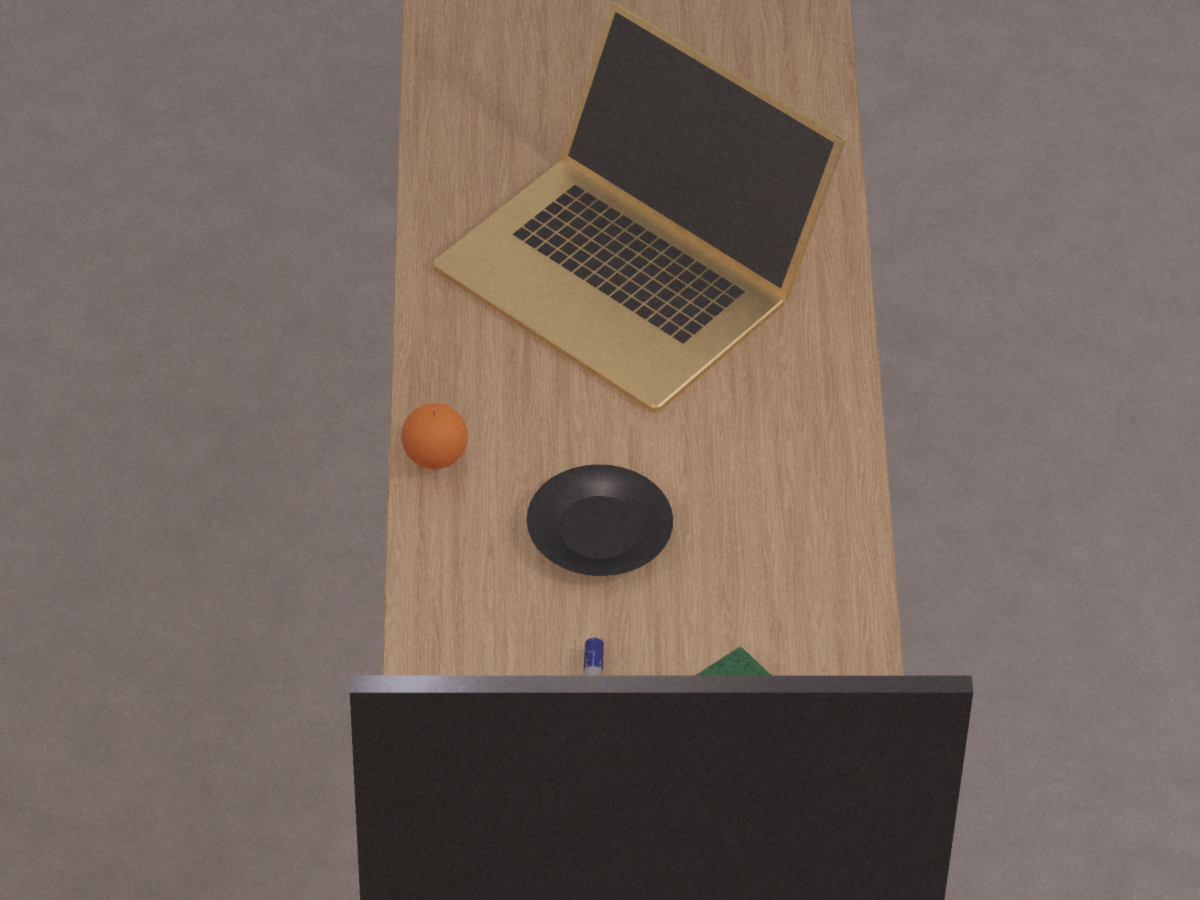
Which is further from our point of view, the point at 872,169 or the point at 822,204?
the point at 872,169

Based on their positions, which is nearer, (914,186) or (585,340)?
(585,340)

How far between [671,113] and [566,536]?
570 mm

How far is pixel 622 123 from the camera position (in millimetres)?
4721

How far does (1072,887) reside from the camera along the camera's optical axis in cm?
521.7

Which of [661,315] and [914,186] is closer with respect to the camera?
[661,315]

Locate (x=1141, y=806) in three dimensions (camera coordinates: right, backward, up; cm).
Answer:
(71.8, -530.6, -47.3)

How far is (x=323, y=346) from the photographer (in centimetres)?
583.2

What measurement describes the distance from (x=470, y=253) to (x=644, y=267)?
0.671ft

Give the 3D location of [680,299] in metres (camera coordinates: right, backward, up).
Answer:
(0.093, -4.637, 0.174)

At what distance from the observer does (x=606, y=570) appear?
4363 mm

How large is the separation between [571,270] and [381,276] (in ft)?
4.253

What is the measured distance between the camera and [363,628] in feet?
17.995

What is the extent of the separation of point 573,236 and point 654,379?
0.803 feet

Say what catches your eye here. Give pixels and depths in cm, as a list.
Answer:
- plate [599, 520]: 442.4 cm

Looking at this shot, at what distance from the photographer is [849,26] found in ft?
16.304

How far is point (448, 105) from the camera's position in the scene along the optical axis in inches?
191.51

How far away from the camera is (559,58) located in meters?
4.923
